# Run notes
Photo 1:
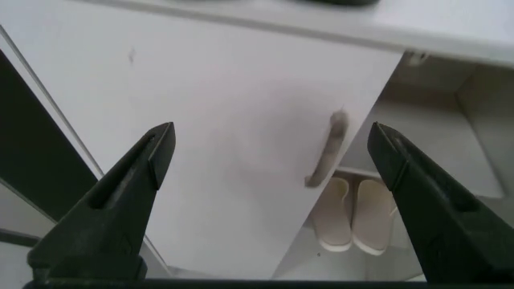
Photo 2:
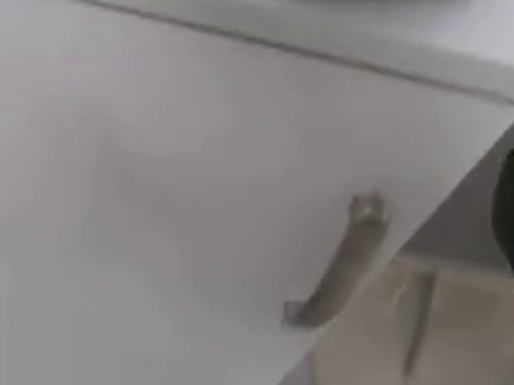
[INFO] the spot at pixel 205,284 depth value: 356 mm
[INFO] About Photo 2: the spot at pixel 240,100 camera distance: 231 mm
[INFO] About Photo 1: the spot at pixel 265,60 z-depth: 196 mm
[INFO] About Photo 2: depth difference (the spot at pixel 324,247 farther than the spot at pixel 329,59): 100 mm
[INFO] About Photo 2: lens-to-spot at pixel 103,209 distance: 307 mm
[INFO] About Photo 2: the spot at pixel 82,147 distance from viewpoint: 266 mm
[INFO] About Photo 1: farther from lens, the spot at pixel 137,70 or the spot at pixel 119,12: the spot at pixel 137,70
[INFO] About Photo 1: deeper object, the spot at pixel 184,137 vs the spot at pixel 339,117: the spot at pixel 184,137
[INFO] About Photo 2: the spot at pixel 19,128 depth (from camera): 260 mm
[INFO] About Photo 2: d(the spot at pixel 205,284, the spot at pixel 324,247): 72 mm
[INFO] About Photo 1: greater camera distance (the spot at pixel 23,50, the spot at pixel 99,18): the spot at pixel 23,50
